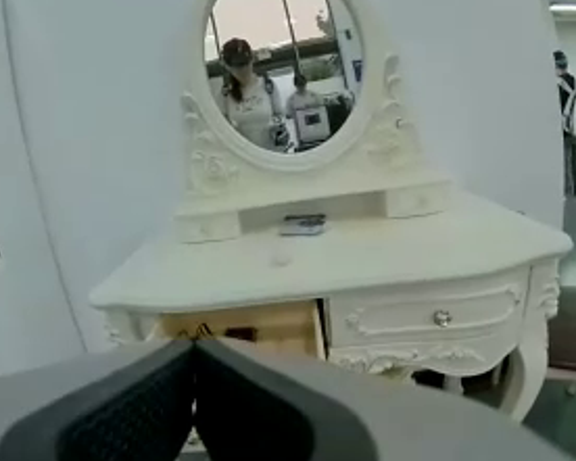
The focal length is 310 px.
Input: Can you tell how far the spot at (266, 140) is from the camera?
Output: 35.5 in.
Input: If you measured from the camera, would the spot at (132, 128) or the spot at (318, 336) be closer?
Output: The spot at (318, 336).
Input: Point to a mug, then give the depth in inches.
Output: Mug not found.
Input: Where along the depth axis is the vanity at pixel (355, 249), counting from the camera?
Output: 27.2 in.
